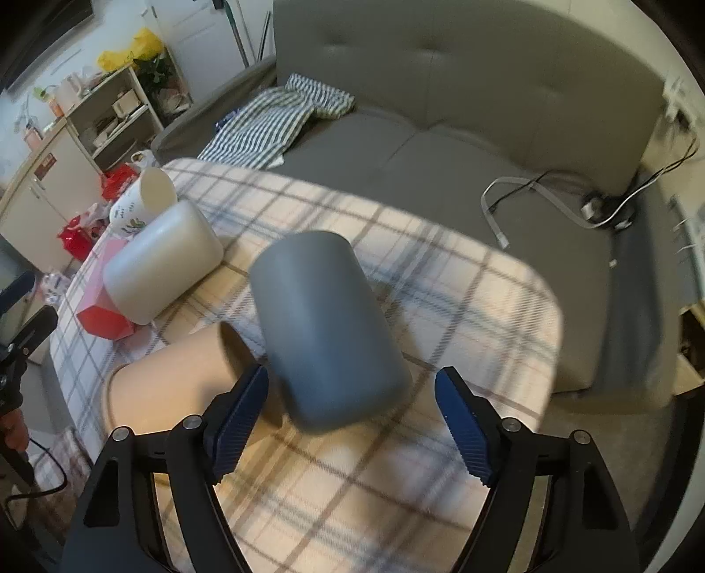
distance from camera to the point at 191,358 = 11.6 cm
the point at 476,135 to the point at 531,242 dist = 33.7 cm
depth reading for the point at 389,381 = 11.9 cm
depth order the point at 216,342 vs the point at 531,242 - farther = The point at 531,242
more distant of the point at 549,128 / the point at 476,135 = The point at 476,135
